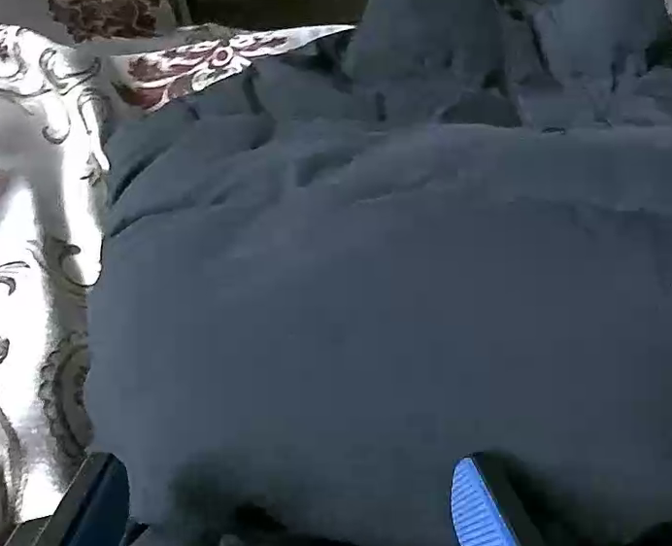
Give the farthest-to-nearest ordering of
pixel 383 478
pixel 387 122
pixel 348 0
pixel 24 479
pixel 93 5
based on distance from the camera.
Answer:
pixel 348 0, pixel 93 5, pixel 387 122, pixel 24 479, pixel 383 478

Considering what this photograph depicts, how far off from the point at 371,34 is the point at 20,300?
0.873ft

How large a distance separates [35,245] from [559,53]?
344mm

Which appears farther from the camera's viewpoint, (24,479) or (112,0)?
(112,0)

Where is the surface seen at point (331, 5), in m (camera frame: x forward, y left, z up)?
(1.676, 0.001, 0.809)

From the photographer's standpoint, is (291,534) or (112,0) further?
(112,0)

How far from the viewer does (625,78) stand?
347 millimetres

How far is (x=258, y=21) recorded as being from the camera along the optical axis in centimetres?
160.9

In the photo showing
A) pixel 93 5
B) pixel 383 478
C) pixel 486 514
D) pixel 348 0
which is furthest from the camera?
pixel 348 0

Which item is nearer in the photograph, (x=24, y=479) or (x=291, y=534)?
(x=291, y=534)

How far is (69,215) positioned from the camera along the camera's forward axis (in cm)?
32.4

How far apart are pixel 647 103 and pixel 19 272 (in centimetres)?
37.5

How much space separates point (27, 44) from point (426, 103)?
0.277 metres

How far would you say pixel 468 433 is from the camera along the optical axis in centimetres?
12.5

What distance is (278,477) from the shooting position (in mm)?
139

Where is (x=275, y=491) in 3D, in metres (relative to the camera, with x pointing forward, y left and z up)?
(0.140, 0.014, -0.054)

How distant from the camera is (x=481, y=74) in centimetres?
35.4

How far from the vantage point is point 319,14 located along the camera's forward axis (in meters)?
1.628

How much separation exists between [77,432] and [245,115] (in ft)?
0.666

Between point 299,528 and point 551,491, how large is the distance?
6.5 cm

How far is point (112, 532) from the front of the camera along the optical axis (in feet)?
0.315

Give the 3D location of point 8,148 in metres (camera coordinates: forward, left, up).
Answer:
(0.320, 0.199, 0.080)

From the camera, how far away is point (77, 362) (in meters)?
0.245
